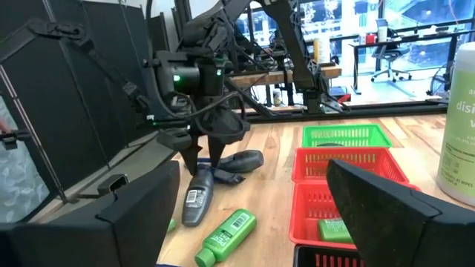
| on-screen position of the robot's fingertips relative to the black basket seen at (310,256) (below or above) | Above |
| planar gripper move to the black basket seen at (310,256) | Right by 65 millimeters; down by 147 millimeters |
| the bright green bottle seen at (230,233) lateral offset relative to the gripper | Left by 18 millimeters |
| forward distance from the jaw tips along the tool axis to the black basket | 88 millimeters |
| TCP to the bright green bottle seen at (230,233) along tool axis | 155 millimeters |
